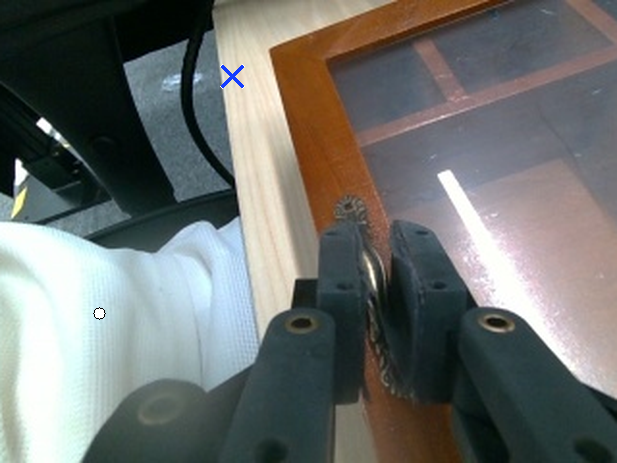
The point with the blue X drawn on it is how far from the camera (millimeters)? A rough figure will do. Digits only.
303
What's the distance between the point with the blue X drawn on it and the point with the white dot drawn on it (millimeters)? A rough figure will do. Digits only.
180
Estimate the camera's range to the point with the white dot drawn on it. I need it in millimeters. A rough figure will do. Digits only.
237
